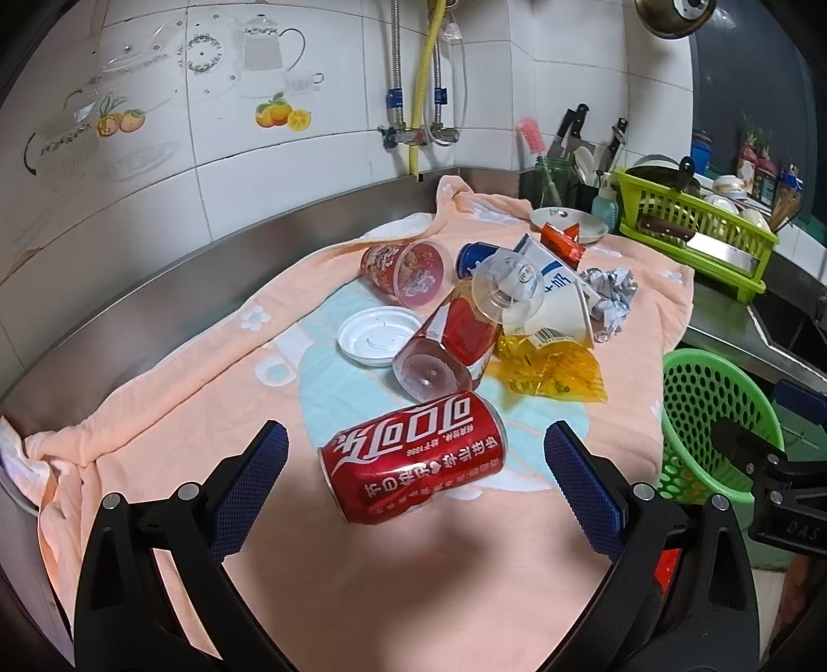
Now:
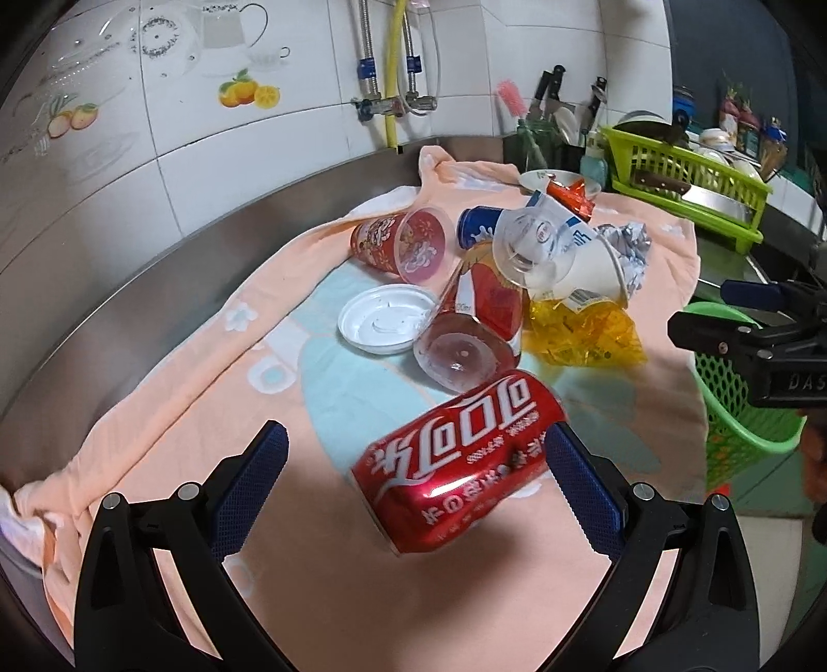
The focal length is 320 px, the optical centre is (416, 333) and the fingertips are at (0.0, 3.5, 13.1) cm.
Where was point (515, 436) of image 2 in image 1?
[449, 441]
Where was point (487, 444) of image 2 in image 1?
[425, 444]
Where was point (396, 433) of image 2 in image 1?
[359, 426]
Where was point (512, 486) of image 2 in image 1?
[443, 482]
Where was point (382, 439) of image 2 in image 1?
[348, 429]
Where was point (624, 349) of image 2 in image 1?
[584, 385]
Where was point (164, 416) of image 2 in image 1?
[177, 392]
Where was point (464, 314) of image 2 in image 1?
[432, 340]
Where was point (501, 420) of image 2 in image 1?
[441, 427]
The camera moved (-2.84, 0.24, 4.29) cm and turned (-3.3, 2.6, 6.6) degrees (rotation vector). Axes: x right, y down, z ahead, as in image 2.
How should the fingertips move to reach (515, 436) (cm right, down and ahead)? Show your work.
In image 1: (449, 441)
Lens distortion: small
With the camera's turn undone = (449, 441) rotated by (3.3, -2.6, -6.6) degrees = (445, 417)
Parallax in x = 445 − 515 = -70 px
Pixels from centre = 445 − 416 = 29 px
Depth = (focal length × move right − pixels from centre × move ahead) ÷ parallax = (320 × (-2.84) − 29 × 4.29) ÷ (-70) = (-908.8 − 124.41) ÷ (-70) = -1033.21 ÷ (-70) = 14.8 cm
Right of the camera ≈ 4.9 cm
Down from the camera ≈ 5.1 cm
Offset = (right, down, depth) − fingertips = (4.9, 5.1, 14.8) − (0.0, 3.5, 13.1) = (4.9, 1.6, 1.7) cm
Between the fingers? no
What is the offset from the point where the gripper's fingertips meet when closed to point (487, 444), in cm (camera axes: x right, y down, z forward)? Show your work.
In image 1: (425, 444)
Lens distortion: small
With the camera's turn undone = (425, 444) rotated by (3.3, -2.6, -6.6) degrees = (422, 423)
Parallax in x = 422 − 487 = -65 px
Pixels from centre = 422 − 416 = 6 px
Depth = (focal length × move right − pixels from centre × move ahead) ÷ parallax = (320 × (-2.84) − 6 × 4.29) ÷ (-65) = (-908.8 − 25.74) ÷ (-65) = -934.54 ÷ (-65) = 14.4 cm
Right of the camera ≈ 3.4 cm
Down from the camera ≈ 5.3 cm
Offset = (right, down, depth) − fingertips = (3.4, 5.3, 14.4) − (0.0, 3.5, 13.1) = (3.4, 1.8, 1.3) cm
Between the fingers? no
